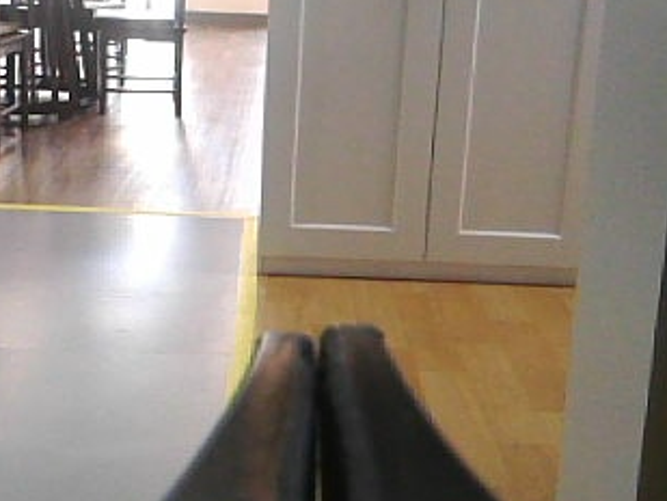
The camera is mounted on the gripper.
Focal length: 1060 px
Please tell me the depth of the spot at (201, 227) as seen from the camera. 314.5 cm.
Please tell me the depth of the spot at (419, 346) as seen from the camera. 237.0 cm.
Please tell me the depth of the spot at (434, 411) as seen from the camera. 210.2 cm.
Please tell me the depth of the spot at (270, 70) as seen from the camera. 255.7 cm.
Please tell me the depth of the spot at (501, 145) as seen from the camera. 264.1 cm.
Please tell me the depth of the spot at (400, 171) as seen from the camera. 265.5 cm.
